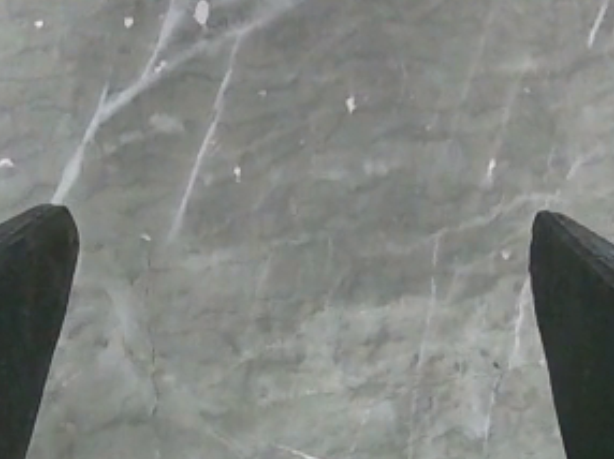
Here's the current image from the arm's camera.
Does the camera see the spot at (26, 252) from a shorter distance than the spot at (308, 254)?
Yes
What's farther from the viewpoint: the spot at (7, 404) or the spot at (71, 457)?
The spot at (71, 457)
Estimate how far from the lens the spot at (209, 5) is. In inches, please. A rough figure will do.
9 inches
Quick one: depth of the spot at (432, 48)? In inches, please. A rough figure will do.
10 inches
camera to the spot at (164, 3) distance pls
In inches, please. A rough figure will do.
9 inches
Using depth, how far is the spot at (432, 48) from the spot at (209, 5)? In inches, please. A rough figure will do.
3 inches
